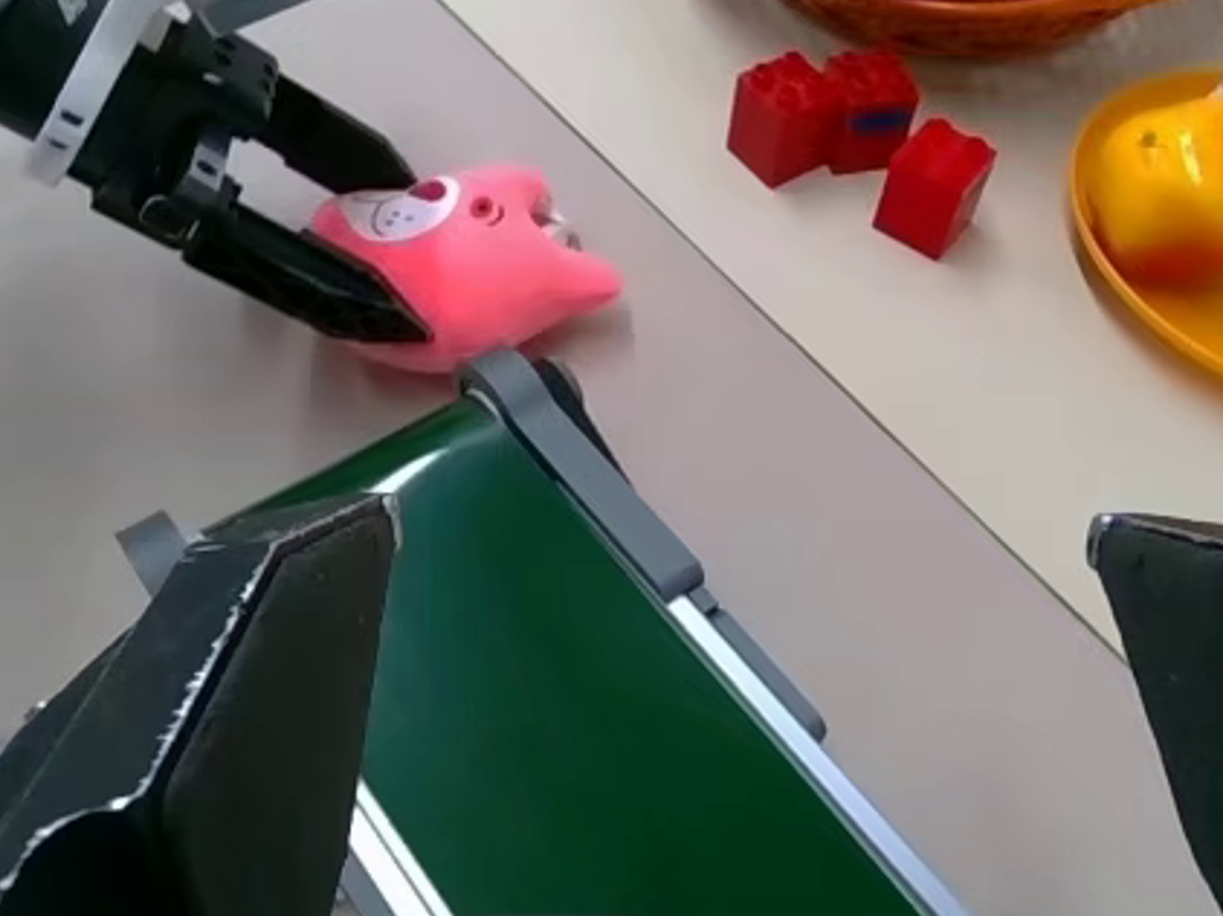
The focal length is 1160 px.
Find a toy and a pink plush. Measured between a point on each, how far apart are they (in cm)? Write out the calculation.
Toy: at (943, 166), depth ≈ 43.0 cm
Pink plush: at (470, 247), depth ≈ 36.7 cm
Offset across the image ≈ 17.1 cm
Depth offset = 43.0 - 36.7 = 6.3 cm
Total distance = √(offset across the image² + depth offset²) = √(17.1² + 6.3²) = 18.2 cm
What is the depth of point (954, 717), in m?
0.342
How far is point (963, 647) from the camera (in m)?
0.357
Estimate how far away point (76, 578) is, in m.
0.335
